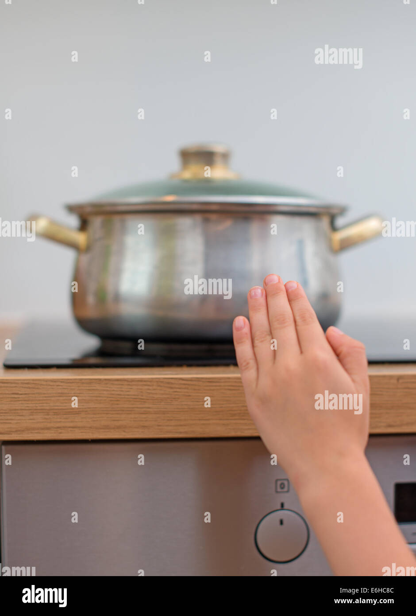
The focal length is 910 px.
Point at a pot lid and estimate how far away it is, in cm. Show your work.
Pixel: (205, 190)
Edges: (69, 205), (343, 208)
Size in the image = √((343 − 69)² + (208 − 205)²) = 274 px
Real size ≈ 21.6 cm
Depth = focal length × real size / size in the image = 910 × 21.6 / 274 = 71.7 cm
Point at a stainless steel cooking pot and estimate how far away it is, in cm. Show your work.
Pixel: (199, 251)
Edges: (76, 268), (379, 226)
Size in the image = √((379 − 76)² + (268 − 226)²) = 306 px
Real size ≈ 24.0 cm
Depth = focal length × real size / size in the image = 910 × 24.0 / 306 = 71.4 cm
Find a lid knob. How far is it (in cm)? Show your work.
Pixel: (205, 162)
Edges: (182, 163), (228, 162)
Size in the image = √((228 − 182)² + (163 − 162)²) = 46 px
Real size ≈ 3.9 cm
Depth = focal length × real size / size in the image = 910 × 3.9 / 46 = 77.2 cm
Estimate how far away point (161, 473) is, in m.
0.65
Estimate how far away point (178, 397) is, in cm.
63.8
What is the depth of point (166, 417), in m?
0.64
